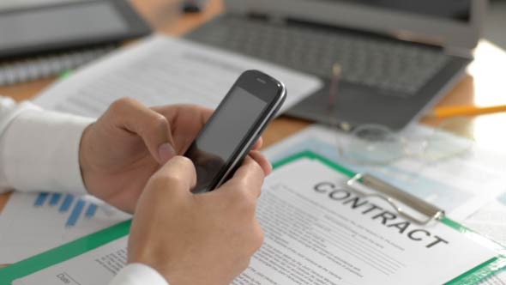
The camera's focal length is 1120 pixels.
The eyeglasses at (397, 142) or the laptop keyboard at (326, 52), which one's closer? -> The eyeglasses.
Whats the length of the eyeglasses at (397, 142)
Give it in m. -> 0.122 meters.
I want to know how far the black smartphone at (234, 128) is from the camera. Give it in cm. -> 81.5 centimeters.
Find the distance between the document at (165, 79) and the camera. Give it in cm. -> 108.4 centimeters.
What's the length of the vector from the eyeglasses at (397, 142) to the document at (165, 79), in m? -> 0.247 meters.
